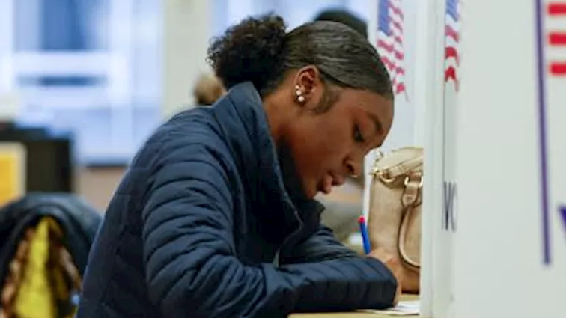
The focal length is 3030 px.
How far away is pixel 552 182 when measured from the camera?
9.94 feet

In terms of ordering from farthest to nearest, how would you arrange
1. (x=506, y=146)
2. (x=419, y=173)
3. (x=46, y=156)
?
(x=46, y=156) > (x=419, y=173) > (x=506, y=146)

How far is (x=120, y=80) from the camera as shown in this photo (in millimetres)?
15402

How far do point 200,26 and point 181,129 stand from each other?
1090 centimetres

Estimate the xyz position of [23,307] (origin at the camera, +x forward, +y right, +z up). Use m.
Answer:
(9.19, -0.79, -0.45)

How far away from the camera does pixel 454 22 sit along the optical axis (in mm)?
4236

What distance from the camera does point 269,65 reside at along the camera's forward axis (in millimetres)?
4566

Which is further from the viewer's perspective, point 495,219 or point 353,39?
point 353,39

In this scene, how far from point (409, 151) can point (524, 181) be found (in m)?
2.23

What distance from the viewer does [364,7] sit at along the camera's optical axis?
52.1ft

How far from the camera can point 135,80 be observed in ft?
50.5

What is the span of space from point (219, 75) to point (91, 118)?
35.3ft

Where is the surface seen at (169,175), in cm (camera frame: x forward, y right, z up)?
(393, -15, -2)

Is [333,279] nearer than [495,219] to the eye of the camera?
No

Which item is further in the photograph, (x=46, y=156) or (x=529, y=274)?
(x=46, y=156)

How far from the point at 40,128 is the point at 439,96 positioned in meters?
9.08

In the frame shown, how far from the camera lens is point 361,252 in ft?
20.0

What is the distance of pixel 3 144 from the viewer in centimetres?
1329

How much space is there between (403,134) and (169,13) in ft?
31.3

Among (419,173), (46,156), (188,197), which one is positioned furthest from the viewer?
(46,156)

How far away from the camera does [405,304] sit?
473 centimetres

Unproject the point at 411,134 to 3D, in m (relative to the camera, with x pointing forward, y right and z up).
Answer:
(5.42, 0.23, 0.04)

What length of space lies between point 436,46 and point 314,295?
473mm
